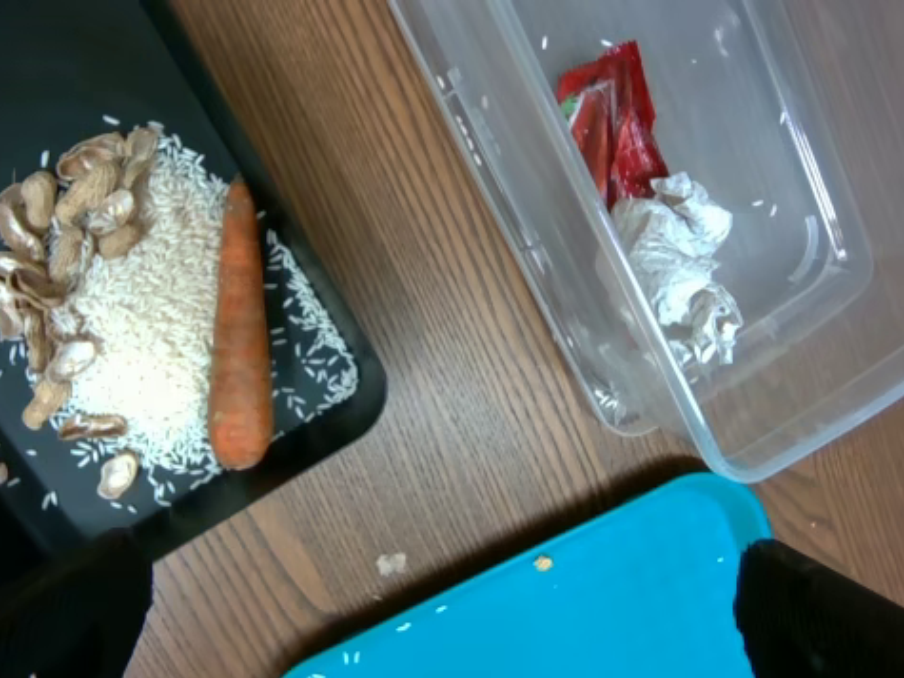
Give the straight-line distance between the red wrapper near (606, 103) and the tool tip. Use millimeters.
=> 256 mm
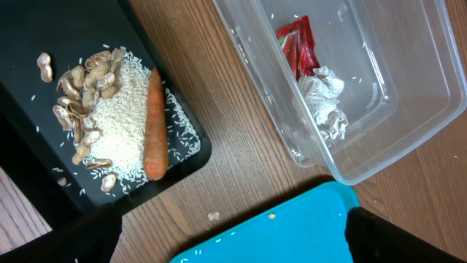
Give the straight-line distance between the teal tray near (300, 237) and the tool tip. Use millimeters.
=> 304 mm
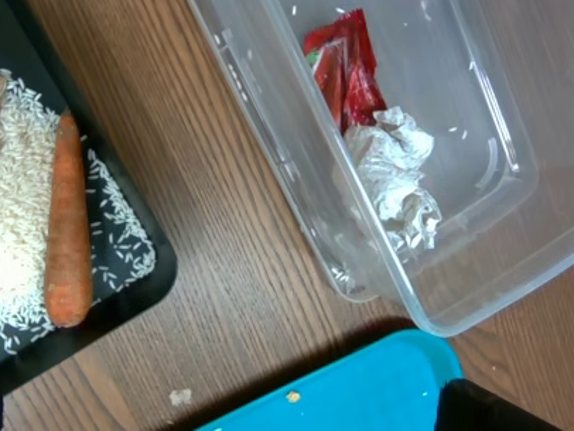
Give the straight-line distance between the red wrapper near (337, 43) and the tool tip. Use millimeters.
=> 260 mm
